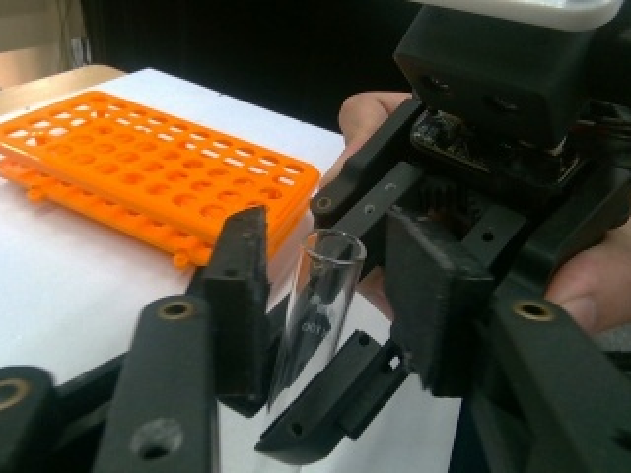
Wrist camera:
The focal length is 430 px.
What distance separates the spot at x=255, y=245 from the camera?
8.6 centimeters
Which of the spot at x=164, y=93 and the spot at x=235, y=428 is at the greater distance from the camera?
the spot at x=164, y=93
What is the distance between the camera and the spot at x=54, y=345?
23.9 centimeters
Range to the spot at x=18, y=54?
166.0 centimeters
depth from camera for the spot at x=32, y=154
30.0 centimeters
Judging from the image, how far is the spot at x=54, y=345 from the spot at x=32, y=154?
15.0 centimeters
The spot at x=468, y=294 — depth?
7.4 centimeters
